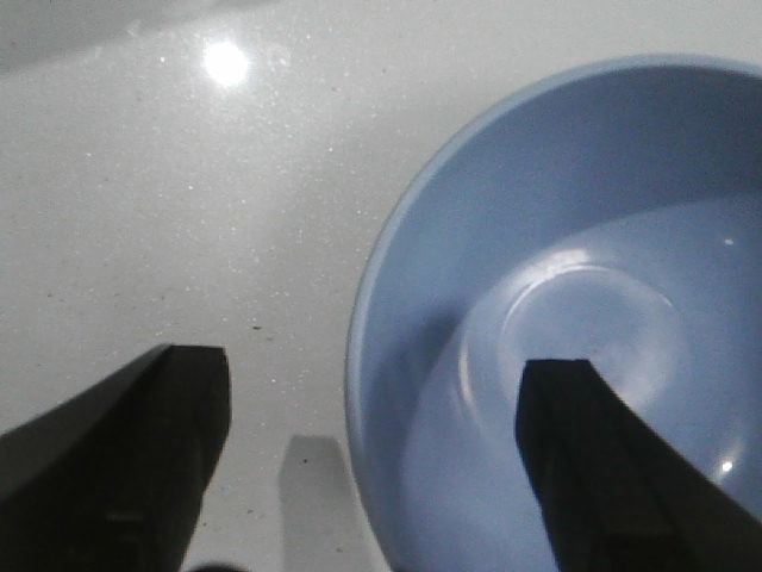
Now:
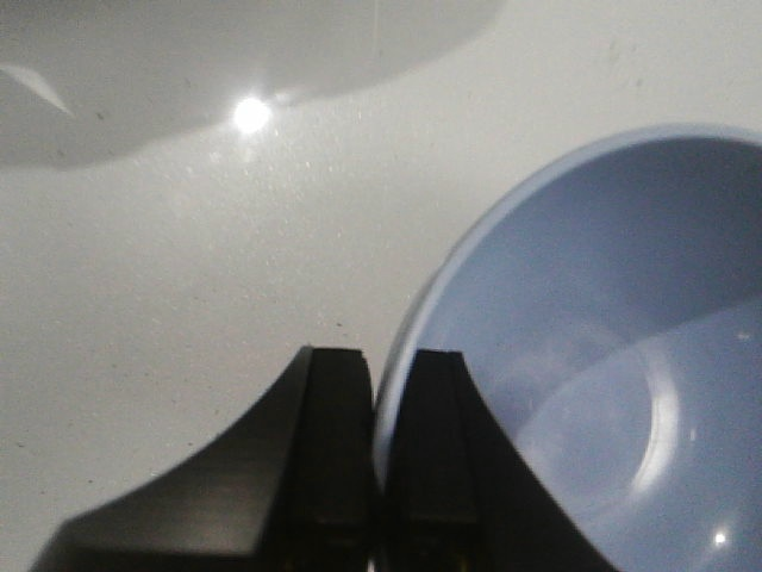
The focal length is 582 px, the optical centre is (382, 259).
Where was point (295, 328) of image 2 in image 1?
[220, 318]
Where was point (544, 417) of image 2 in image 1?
hidden
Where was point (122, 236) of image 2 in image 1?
out of view
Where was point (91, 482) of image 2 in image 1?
out of view
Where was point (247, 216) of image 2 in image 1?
[147, 162]
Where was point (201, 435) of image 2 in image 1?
hidden
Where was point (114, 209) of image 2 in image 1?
out of view
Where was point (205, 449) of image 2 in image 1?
on the gripper
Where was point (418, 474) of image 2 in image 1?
on the gripper
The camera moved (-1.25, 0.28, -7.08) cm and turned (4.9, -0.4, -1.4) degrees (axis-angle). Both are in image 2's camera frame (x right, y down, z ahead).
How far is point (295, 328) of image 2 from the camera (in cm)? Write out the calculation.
Same point in image 1: (220, 318)
Lens distortion: small
With the camera's turn undone = (220, 318) rotated by (-4.9, 0.4, 1.4) degrees = (220, 365)
Shift in x = 220 − 295 = -75 px
Pixels from centre = 220 − 382 = -162 px
Depth = (focal length × move right − pixels from centre × move ahead) ÷ shift = (582 × (-1.25) − (-162) × (-7.08)) ÷ (-75) = (-727.5 − 1146.96) ÷ (-75) = -1874.46 ÷ (-75) = 25.0 cm
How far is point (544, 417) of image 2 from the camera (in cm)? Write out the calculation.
Same point in image 1: hidden, so can't triangulate
Estimated depth ≈ 16.2 cm
